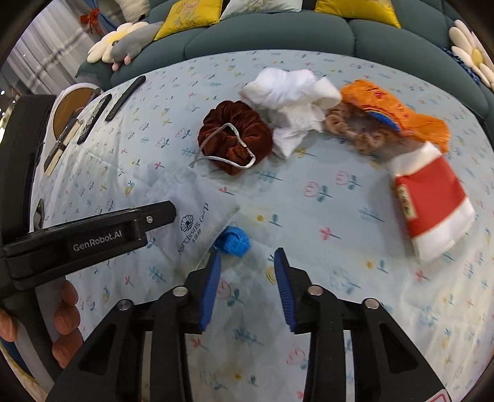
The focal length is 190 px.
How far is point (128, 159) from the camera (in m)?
0.231
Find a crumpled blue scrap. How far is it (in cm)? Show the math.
Pixel: (233, 240)
Edges: (220, 234), (248, 249)
Size in the image = √((248 - 220)² + (249 - 234)²) = 32 px
Actual size ≈ 2.3 cm
Distance = focal length × actual size / size in the image = 190 × 2.3 / 32 = 13.7 cm
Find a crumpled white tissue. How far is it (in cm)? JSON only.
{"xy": [293, 99], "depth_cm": 14.9}
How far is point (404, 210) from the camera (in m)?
0.111
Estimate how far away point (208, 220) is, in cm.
14.3
